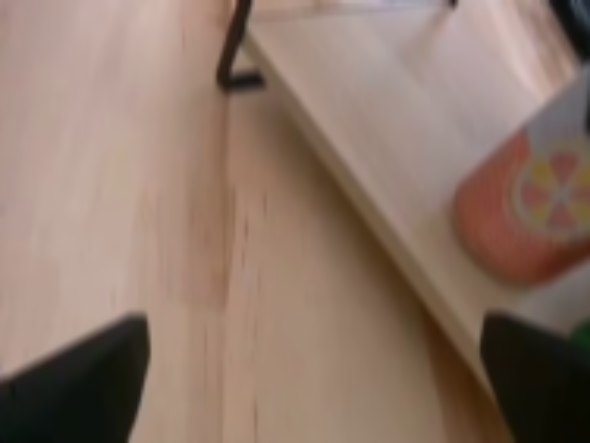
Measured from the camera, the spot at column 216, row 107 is 30 cm away.
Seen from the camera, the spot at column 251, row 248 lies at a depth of 26 cm.
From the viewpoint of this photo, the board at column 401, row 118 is 29 cm away.
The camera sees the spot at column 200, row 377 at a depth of 21 cm.
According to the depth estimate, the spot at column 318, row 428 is 22 cm from the camera.
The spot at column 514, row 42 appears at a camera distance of 51 cm.
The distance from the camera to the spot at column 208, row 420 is 20 cm.
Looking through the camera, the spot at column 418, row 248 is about 24 cm away.
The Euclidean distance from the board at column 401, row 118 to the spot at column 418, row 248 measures 9 cm.
